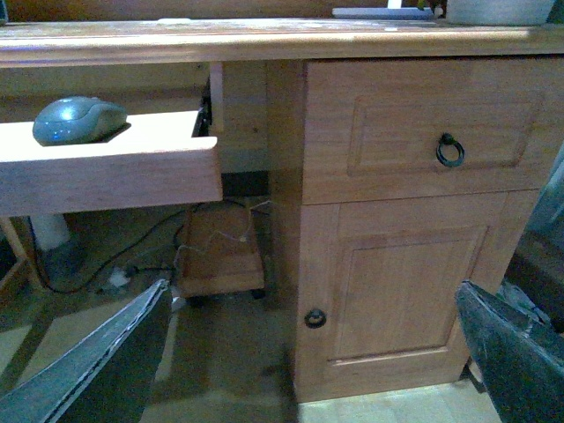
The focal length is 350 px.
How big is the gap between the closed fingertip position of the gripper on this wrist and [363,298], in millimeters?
591

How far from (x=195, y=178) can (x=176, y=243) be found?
1176mm

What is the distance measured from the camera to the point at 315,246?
0.569 metres

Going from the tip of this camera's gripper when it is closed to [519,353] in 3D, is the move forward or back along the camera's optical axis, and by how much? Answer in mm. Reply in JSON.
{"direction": "back", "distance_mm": 23}

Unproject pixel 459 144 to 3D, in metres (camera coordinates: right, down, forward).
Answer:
(0.247, -0.100, 0.485)

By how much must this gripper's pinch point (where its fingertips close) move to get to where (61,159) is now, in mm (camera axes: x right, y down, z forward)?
(-168, -63, 152)

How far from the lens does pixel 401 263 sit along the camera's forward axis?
62.1cm

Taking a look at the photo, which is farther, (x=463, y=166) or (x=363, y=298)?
(x=363, y=298)

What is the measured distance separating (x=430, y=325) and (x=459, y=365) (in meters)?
0.198

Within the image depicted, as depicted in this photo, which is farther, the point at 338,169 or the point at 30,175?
the point at 338,169

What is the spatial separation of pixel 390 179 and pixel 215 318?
0.755 metres

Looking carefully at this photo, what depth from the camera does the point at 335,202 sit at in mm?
524

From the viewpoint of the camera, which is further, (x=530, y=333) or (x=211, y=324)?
(x=211, y=324)

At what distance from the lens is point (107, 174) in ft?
0.855

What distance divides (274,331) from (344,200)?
24.51 inches

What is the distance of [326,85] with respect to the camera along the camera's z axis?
0.424 m

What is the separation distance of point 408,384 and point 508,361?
89.4 cm

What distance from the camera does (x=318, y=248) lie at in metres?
0.574

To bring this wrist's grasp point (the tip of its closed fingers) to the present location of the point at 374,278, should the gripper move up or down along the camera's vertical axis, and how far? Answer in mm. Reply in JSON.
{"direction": "down", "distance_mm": 92}

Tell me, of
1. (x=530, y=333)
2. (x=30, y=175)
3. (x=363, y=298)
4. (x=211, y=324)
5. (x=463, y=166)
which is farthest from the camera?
(x=211, y=324)

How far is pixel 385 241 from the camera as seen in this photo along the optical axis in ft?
1.923

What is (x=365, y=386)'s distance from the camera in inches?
32.42

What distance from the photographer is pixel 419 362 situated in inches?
31.60

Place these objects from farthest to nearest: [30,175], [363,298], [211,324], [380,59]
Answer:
[211,324]
[363,298]
[380,59]
[30,175]

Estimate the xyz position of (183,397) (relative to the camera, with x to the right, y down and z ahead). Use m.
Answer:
(-0.241, 0.446, 0.852)

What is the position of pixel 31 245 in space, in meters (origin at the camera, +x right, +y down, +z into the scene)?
(-0.810, 0.096, 1.122)

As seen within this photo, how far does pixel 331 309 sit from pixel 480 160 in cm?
35.9
